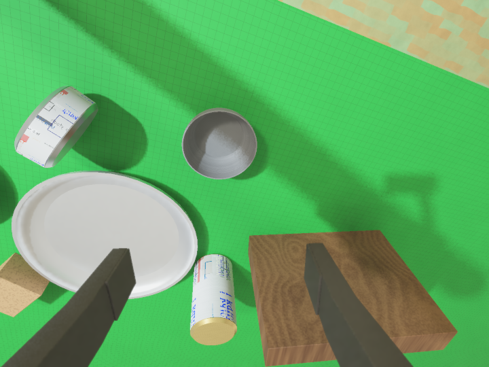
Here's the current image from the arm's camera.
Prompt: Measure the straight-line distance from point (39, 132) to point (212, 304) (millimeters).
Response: 291 millimetres

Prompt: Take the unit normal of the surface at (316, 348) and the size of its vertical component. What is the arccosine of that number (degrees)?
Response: 1°

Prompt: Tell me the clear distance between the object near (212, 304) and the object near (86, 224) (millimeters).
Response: 11 millimetres

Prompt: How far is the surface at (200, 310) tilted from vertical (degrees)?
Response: 0°

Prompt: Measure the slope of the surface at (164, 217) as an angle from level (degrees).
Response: 0°

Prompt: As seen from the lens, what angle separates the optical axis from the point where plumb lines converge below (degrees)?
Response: 33°

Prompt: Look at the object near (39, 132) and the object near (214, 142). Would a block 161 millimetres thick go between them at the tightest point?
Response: Nope

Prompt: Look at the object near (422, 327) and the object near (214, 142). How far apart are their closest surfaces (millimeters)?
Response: 142 millimetres

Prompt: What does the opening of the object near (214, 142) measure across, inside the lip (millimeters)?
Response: 84 millimetres

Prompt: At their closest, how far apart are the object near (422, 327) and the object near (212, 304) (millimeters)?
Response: 34 millimetres

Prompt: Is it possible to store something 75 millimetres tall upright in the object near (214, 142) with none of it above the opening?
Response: Nope

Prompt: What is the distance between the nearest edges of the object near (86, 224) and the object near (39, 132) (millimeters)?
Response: 27 millimetres

